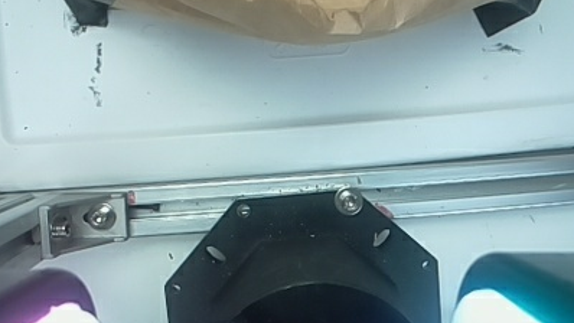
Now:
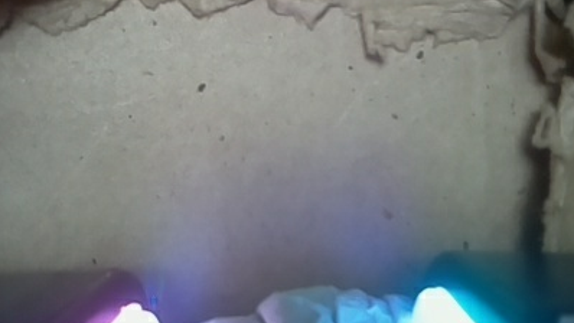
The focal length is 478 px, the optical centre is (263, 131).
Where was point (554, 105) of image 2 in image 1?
out of view
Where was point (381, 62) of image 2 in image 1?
out of view
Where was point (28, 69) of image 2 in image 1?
out of view
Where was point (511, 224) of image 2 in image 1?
out of view
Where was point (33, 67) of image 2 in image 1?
out of view
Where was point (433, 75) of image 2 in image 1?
out of view
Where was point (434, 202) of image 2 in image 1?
out of view
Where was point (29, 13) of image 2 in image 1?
out of view
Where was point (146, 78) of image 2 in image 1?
out of view
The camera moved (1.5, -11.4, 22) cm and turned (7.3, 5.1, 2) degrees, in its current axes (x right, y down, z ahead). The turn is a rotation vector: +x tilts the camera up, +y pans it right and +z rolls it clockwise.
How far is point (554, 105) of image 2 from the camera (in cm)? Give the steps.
In image 1: out of view, so can't triangulate
Estimated depth ≈ 6.8 cm
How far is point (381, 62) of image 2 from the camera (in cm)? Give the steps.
In image 1: out of view, so can't triangulate
Estimated depth ≈ 6.8 cm
